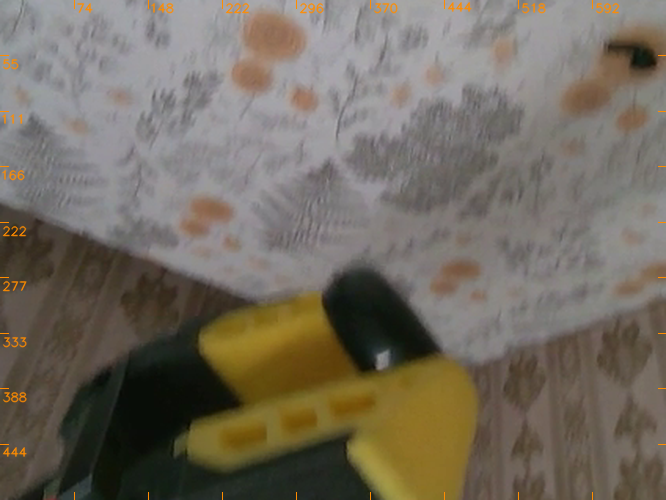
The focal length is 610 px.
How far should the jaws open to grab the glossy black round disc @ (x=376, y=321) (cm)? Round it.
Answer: 2 cm.
